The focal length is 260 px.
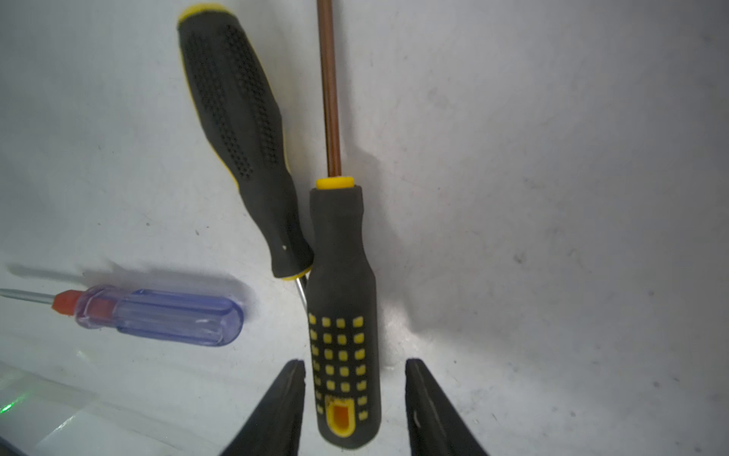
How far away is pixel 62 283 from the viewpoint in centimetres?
14.7

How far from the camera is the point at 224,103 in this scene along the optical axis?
0.249ft

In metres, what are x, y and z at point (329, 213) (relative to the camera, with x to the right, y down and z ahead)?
(-0.008, -0.004, 0.083)

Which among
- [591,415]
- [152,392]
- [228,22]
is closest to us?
[228,22]

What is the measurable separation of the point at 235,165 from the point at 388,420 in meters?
0.125

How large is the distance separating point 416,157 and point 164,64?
0.105 metres

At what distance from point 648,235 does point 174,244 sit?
0.185 metres

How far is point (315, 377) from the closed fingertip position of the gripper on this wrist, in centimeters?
1.6

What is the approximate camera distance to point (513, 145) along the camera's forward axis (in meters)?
0.083

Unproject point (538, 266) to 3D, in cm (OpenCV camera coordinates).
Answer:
(6.5, 1.3, 9.0)

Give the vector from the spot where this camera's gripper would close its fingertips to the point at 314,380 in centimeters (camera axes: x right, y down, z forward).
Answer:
(-1.6, 0.3, 0.1)

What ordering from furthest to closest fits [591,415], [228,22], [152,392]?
[152,392] → [591,415] → [228,22]

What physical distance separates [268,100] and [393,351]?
0.103 m

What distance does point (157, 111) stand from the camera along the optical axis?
10.7 centimetres

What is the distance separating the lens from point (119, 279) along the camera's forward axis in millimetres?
136

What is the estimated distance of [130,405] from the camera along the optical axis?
0.534ft

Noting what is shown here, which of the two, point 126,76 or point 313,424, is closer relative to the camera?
point 126,76

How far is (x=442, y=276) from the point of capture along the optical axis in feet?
0.325

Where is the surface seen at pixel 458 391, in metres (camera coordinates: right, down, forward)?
(0.044, 0.066, 0.110)

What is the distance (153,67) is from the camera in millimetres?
102

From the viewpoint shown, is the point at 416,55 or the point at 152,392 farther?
the point at 152,392

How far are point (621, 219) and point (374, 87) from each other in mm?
90

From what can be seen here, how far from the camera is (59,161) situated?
12.5 centimetres

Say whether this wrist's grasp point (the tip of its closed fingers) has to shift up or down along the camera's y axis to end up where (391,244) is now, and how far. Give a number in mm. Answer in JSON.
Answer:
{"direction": "up", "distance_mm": 44}

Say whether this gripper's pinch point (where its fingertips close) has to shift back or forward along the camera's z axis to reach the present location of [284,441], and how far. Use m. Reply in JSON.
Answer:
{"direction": "back", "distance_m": 0.022}
